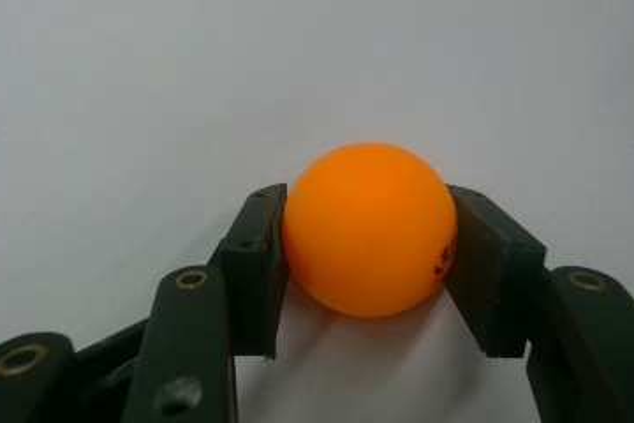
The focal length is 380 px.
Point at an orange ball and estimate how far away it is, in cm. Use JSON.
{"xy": [377, 222], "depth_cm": 7.8}
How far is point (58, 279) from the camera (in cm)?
10.8
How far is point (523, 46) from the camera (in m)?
0.153
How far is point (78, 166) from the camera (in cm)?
12.7
